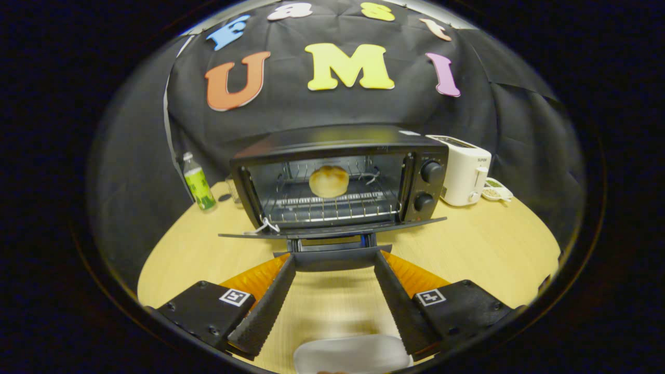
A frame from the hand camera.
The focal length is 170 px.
Point to a white toaster, then give the depth in cm.
Answer:
column 464, row 169, 30cm
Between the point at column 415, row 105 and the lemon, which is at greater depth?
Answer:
Lemon not found.
I'd like the distance from the camera to the point at column 327, row 306. Roughly is fine.
Answer:
~19cm.
